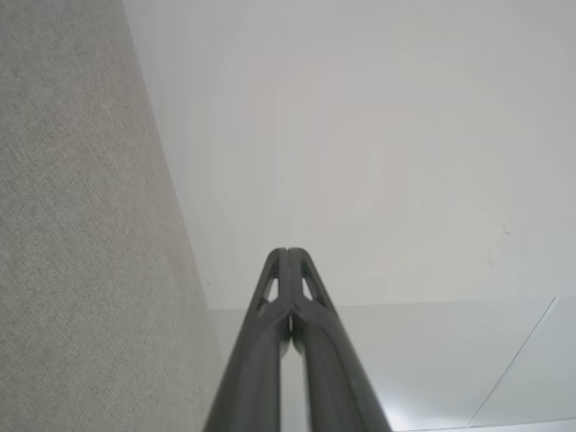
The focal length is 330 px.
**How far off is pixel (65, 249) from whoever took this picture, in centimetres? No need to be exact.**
About 19 cm from the camera.

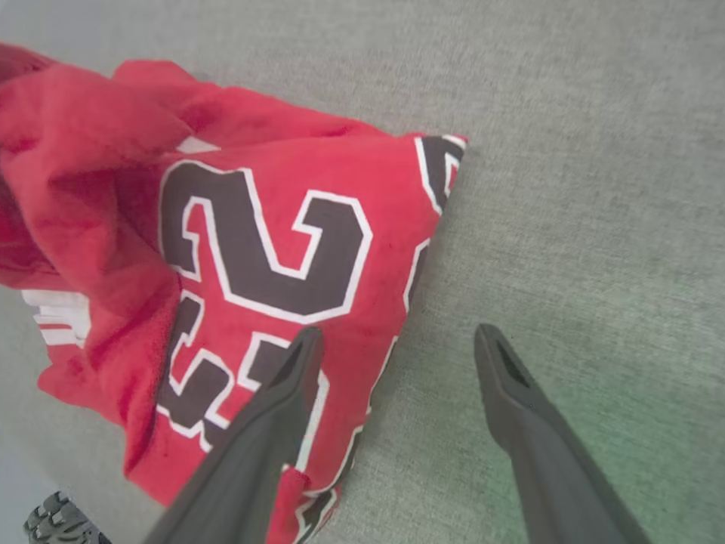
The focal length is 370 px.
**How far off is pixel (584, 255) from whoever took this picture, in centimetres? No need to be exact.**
About 13 cm from the camera.

